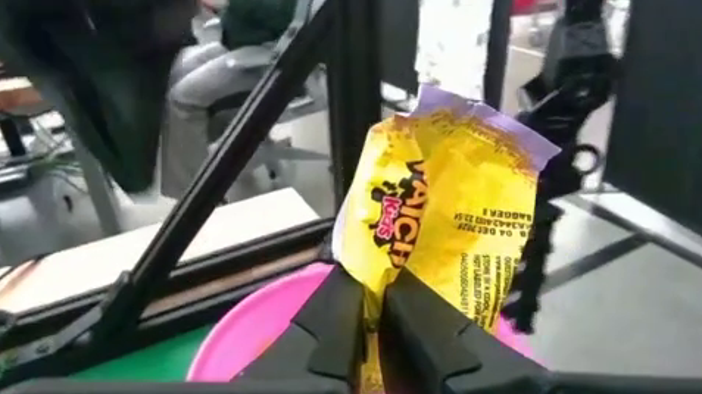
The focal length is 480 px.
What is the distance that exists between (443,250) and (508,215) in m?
0.017

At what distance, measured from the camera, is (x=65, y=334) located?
0.350 meters

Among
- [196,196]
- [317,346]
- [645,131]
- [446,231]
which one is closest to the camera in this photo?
[317,346]

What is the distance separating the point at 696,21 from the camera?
65.64 inches

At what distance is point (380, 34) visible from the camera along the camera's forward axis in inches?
15.12

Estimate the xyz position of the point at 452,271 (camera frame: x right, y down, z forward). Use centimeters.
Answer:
(2.2, 1.6, 10.4)

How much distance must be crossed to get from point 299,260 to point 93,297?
18.3 centimetres

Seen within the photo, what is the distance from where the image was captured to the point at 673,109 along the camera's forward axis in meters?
1.815

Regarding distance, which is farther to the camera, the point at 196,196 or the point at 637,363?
the point at 637,363

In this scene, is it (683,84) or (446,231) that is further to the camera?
(683,84)

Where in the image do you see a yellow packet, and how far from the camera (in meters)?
(451, 222), 0.104 meters

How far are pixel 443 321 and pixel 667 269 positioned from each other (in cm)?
200.0

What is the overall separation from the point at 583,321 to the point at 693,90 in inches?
36.54

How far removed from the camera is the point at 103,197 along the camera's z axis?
163.1 cm

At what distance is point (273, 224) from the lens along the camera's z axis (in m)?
0.498

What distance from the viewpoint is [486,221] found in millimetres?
106

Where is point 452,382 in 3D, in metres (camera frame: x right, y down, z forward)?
(0.012, 0.023, 0.059)

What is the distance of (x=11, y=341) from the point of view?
36.1cm
